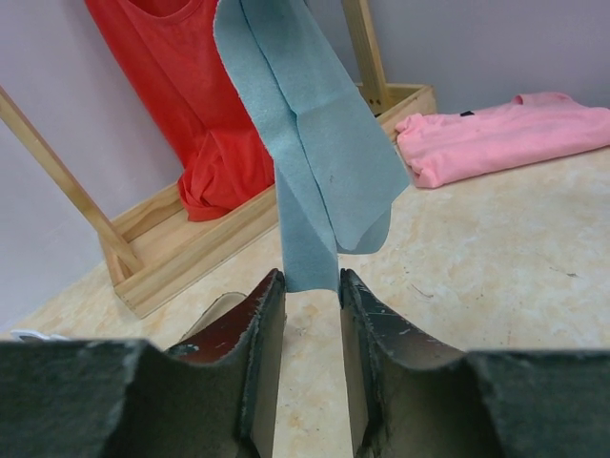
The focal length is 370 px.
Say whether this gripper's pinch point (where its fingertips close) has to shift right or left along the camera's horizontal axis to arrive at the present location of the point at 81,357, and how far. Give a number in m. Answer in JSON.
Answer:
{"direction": "left", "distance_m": 0.022}

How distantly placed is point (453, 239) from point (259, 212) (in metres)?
0.252

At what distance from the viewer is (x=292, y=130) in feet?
0.386

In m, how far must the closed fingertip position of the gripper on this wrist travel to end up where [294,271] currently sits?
0.011

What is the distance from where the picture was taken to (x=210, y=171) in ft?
1.922

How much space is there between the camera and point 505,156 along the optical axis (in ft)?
1.484

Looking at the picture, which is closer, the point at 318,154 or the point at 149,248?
the point at 318,154

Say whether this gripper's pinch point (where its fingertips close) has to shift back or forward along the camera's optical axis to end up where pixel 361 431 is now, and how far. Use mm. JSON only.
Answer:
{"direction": "back", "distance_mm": 71}

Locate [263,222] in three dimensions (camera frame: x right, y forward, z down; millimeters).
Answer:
(-65, 521, -9)

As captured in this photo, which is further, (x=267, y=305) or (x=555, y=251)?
(x=555, y=251)

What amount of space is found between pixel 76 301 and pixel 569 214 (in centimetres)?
65.4

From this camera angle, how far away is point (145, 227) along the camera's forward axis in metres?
0.647

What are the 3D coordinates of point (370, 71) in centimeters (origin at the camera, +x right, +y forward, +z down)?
(11.0, 67.4, -28.8)

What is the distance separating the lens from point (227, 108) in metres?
0.546

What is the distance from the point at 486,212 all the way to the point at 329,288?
0.333 m

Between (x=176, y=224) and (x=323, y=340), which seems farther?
(x=176, y=224)

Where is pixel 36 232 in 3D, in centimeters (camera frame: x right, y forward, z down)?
(-42.2, 56.8, 0.4)

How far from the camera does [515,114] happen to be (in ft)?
1.709

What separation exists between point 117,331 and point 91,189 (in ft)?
0.887

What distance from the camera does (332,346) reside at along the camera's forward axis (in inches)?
13.46

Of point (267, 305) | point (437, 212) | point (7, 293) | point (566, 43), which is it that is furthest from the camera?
point (7, 293)

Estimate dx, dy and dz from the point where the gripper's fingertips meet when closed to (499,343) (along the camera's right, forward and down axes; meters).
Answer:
(0.148, 0.141, 0.071)

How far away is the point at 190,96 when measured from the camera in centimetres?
55.3

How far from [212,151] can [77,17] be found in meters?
0.267

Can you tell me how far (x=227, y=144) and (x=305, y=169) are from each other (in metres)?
0.496

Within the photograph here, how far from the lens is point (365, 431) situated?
7.1 cm

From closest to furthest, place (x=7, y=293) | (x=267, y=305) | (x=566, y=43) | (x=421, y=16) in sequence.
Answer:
(x=267, y=305), (x=566, y=43), (x=7, y=293), (x=421, y=16)
